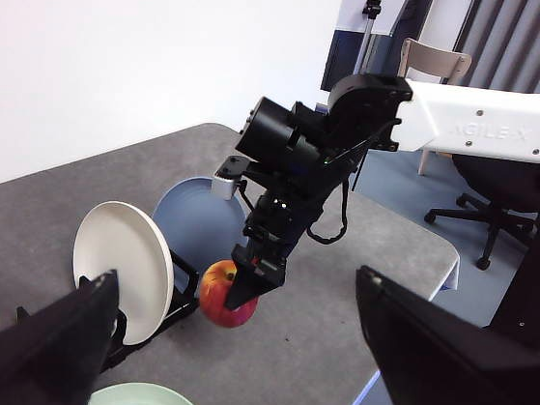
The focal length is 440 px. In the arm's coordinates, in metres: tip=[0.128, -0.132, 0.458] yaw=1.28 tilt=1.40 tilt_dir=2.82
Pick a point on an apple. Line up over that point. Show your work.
Apple: pixel (216, 280)
Going straight down, the gripper lands: below the picture
Gap right in the picture ≈ 0.017 m
Gap up in the picture ≈ 0.317 m
Picture right, in the arm's axes = (cos(yaw), sin(yaw)) = (cos(1.28), sin(1.28)) = (0.287, 0.958)
Picture up, in the arm's axes = (-sin(yaw), cos(yaw)) = (-0.958, 0.287)
Move = gap right × picture right + gap up × picture up = 0.017 × (0.287, 0.958) + 0.317 × (-0.958, 0.287) = (-0.299, 0.107) m
New position = tip + move = (0.128, -0.132) + (-0.299, 0.107) = (-0.171, -0.025) m
Length of the move = √((-0.299)² + 0.107²) = 0.318 m
Lined up before moving (within 0.02 m)? 0.318 ≥ 0.02, so no
